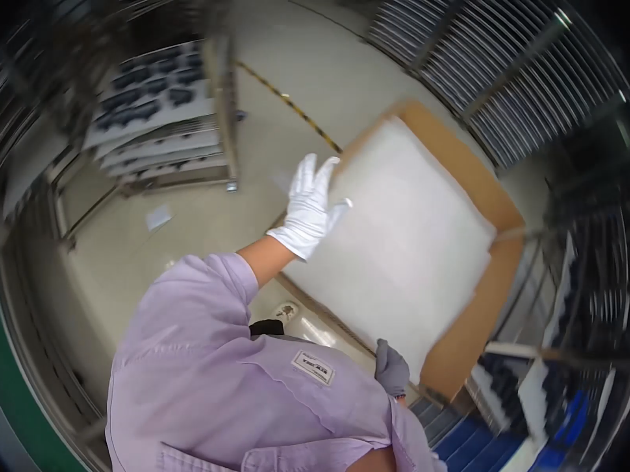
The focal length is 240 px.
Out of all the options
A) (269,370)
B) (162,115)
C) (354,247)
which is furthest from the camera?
(162,115)

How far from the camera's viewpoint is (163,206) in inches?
47.34

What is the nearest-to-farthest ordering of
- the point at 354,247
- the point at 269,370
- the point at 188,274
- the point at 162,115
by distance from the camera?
the point at 269,370
the point at 188,274
the point at 354,247
the point at 162,115

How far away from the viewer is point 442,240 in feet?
2.158

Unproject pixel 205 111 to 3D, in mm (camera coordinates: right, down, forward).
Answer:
(-391, -460, 731)

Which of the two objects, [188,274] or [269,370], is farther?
[188,274]

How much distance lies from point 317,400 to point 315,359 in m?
0.059

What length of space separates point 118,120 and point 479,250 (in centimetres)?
139.0

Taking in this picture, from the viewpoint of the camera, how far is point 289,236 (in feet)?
1.215

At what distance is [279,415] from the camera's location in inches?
5.86

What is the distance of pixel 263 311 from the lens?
1.160 metres

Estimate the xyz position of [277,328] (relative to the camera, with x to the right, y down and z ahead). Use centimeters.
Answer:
(-17.1, 42.0, 103.3)

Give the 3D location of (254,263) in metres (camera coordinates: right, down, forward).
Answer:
(-0.094, 0.043, 0.367)

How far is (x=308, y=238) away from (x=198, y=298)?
19.0cm

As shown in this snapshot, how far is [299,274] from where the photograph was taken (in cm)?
59.1

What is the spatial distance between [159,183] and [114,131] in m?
0.514

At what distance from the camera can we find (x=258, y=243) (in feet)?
1.231

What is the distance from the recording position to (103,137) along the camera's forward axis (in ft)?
1.990

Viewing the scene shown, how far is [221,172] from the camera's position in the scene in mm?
1155

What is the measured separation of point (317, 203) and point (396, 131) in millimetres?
497

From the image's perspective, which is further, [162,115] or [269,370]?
[162,115]

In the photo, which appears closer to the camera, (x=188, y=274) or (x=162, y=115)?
(x=188, y=274)

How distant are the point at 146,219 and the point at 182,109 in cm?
83.1
